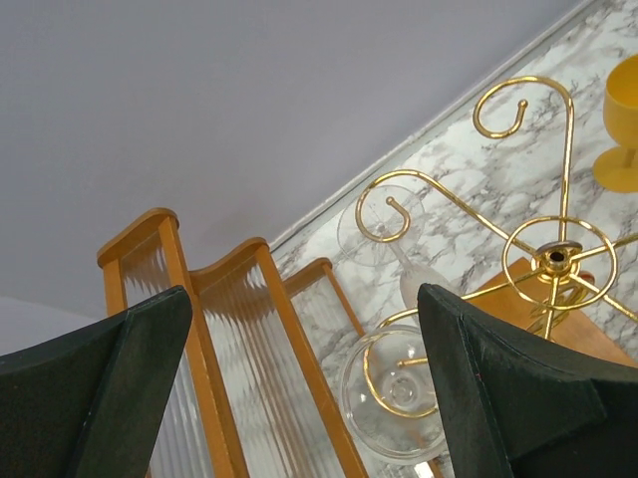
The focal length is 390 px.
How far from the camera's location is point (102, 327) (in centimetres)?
10.0

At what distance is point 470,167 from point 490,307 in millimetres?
239

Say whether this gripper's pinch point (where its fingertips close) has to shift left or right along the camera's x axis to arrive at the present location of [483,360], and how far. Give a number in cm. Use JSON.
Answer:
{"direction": "right", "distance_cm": 4.5}

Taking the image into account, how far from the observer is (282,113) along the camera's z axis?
56.8cm

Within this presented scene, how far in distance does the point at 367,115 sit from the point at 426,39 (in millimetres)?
140

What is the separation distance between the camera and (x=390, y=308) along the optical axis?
59.0 cm

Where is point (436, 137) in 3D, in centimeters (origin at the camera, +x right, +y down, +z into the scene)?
(19.9, -18.6, 68.3)

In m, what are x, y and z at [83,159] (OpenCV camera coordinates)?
(-0.299, -0.106, 0.484)

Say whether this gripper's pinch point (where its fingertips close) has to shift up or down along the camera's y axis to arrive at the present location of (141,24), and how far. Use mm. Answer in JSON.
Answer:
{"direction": "up", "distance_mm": 254}

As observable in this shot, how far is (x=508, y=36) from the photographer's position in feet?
2.160

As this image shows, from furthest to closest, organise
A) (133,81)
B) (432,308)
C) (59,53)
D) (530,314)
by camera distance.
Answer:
(530,314) > (133,81) > (59,53) > (432,308)

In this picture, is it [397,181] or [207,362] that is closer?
[207,362]

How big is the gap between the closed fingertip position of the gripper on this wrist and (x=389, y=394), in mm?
101

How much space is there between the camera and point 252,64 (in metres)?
0.498

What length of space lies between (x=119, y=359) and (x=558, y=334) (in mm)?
501

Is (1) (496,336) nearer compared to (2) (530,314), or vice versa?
(1) (496,336)

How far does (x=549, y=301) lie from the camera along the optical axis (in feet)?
0.708

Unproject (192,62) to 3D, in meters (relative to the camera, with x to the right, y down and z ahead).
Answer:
(-0.155, -0.218, 0.464)

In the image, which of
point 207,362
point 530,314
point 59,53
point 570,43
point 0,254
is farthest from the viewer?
point 570,43

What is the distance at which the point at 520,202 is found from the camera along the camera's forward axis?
1.862 feet

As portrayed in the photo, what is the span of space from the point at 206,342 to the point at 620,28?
30.12 inches

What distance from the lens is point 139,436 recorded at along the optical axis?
106 mm

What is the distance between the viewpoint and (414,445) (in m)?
0.196

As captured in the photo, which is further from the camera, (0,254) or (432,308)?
(0,254)

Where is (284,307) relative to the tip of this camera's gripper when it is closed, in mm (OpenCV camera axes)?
(-40, 60, 337)

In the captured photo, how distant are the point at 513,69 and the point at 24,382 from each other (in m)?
0.786

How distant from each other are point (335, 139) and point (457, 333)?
1.880 ft
